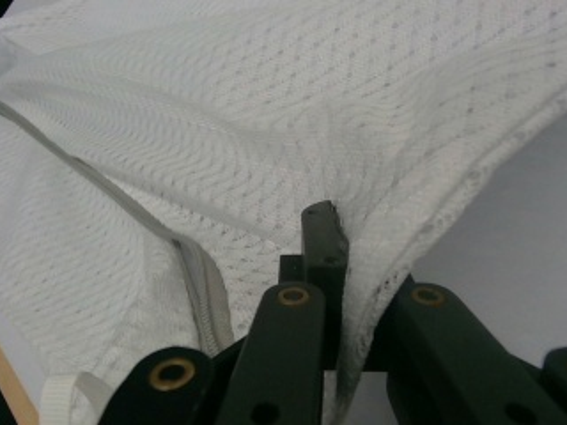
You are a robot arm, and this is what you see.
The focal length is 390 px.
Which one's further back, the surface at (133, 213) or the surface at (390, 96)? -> the surface at (133, 213)
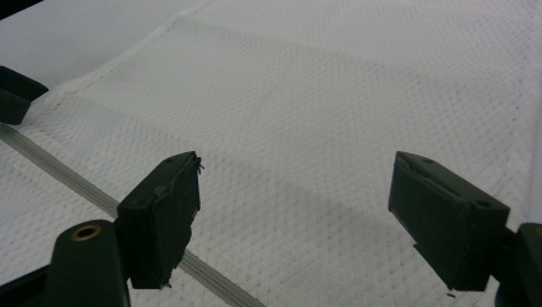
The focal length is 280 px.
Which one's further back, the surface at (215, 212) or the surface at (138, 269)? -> the surface at (215, 212)
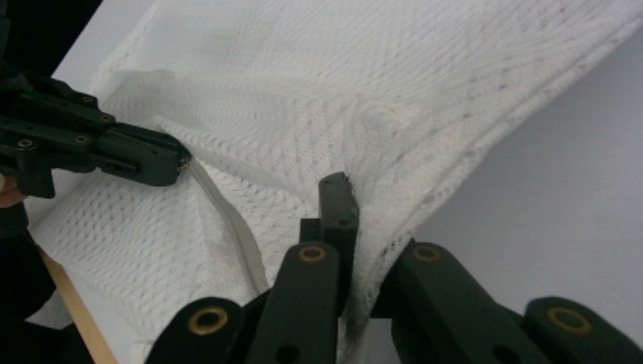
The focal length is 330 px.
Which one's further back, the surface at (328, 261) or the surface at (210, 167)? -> the surface at (210, 167)
